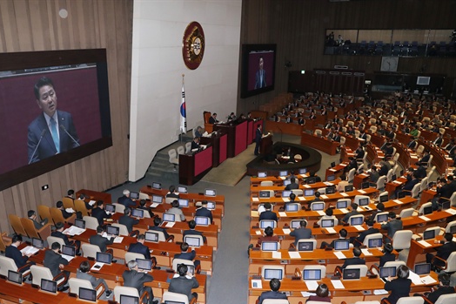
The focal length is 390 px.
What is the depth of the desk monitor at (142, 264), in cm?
838.3
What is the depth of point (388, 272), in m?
8.289
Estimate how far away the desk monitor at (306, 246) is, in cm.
921.1
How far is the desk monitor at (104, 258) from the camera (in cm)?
877.3
